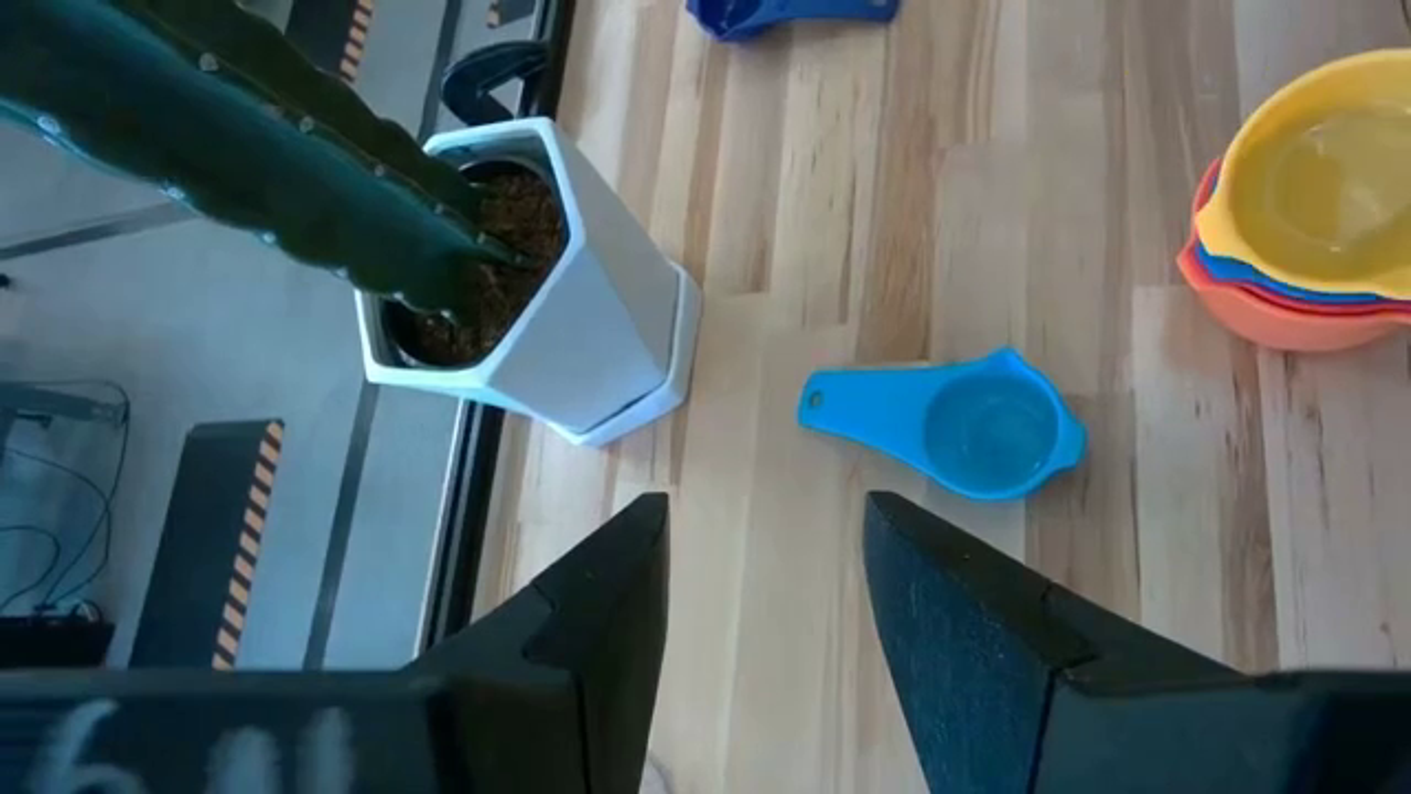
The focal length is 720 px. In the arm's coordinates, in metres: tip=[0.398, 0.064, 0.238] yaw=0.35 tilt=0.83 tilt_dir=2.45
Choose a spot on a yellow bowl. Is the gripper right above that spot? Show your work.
Yellow bowl: pixel (1306, 212)
Going straight down, the gripper lands at: (1005, 613)
Gap right in the image ≈ 0.127 m
Gap up in the image ≈ 0.133 m
Image right, in the arm's axes = (cos(yaw), sin(yaw)) = (cos(0.35), sin(0.35)) = (0.939, 0.343)
Image up, in the arm's axes = (-sin(yaw), cos(yaw)) = (-0.343, 0.939)
Move = gap right × image right + gap up × image up = 0.127 × (0.939, 0.343) + 0.133 × (-0.343, 0.939) = (0.074, 0.168) m
Goal = tip + move = (0.398, 0.064) + (0.074, 0.168) = (0.472, 0.232) m
Distance to move = √(0.074² + 0.168²) = 0.184 m
Lined up (within 0.02 m)? 0.184 ≥ 0.02, so no
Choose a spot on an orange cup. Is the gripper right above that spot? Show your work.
Orange cup: pixel (1275, 327)
Going straight down, the gripper lands at: (1005, 613)
Gap right in the image ≈ 0.112 m
Gap up in the image ≈ 0.096 m
Image right, in the arm's axes = (cos(yaw), sin(yaw)) = (cos(0.35), sin(0.35)) = (0.939, 0.343)
Image up, in the arm's axes = (-sin(yaw), cos(yaw)) = (-0.343, 0.939)
Move = gap right × image right + gap up × image up = 0.112 × (0.939, 0.343) + 0.096 × (-0.343, 0.939) = (0.072, 0.129) m
Goal = tip + move = (0.398, 0.064) + (0.072, 0.129) = (0.470, 0.193) m
Distance to move = √(0.072² + 0.129²) = 0.148 m
Lined up (within 0.02 m)? 0.148 ≥ 0.02, so no
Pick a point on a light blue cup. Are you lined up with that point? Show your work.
Light blue cup: pixel (973, 420)
Going straight down, the gripper lands at: (1005, 613)
Gap right in the image ≈ -0.002 m
Gap up in the image ≈ 0.086 m
Image right, in the arm's axes = (cos(yaw), sin(yaw)) = (cos(0.35), sin(0.35)) = (0.939, 0.343)
Image up, in the arm's axes = (-sin(yaw), cos(yaw)) = (-0.343, 0.939)
Move = gap right × image right + gap up × image up = -0.002 × (0.939, 0.343) + 0.086 × (-0.343, 0.939) = (-0.031, 0.080) m
Goal = tip + move = (0.398, 0.064) + (-0.031, 0.080) = (0.367, 0.144) m
Distance to move = √((-0.031)² + 0.080²) = 0.086 m
Lined up (within 0.02 m)? 0.086 ≥ 0.02, so no
